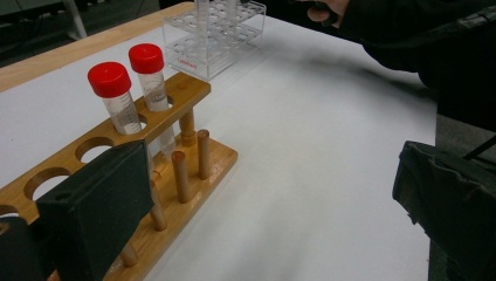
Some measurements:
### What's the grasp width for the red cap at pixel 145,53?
0.020 m

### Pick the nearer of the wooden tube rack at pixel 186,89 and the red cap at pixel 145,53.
the red cap

